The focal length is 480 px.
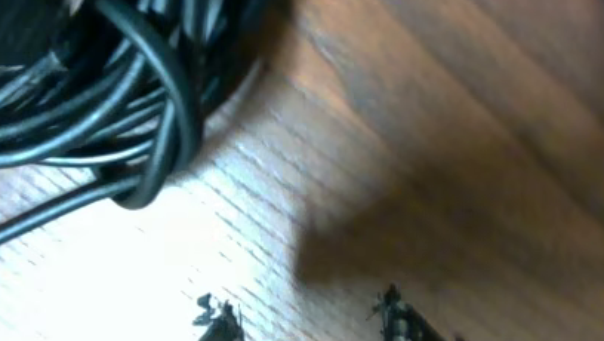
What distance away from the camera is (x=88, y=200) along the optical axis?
11.2cm

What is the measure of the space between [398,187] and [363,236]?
0.046 feet

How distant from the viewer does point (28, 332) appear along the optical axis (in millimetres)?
127

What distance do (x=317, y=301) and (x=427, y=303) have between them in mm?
26

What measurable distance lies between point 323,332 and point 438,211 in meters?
0.04

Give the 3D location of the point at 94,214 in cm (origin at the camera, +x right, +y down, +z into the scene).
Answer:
(-5.2, 1.1, 11.9)

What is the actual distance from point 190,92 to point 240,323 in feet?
0.20

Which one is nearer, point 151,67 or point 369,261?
point 151,67

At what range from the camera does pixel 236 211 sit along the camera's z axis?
0.376ft

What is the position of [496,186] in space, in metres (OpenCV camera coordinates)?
(0.043, 0.003, 0.107)

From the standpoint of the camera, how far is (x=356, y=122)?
10.8 cm

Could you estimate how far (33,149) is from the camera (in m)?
0.09

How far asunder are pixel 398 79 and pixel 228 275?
6.1 cm

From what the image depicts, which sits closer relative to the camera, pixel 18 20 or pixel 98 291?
pixel 18 20

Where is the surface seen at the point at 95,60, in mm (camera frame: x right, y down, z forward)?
(-39, -21, 91)

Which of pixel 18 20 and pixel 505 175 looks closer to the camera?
pixel 18 20

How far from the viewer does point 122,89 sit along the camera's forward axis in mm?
87

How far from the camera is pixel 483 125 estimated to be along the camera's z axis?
0.10 metres

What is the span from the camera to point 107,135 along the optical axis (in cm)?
9.8

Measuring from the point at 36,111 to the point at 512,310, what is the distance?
110mm

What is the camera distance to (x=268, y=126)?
0.363 ft
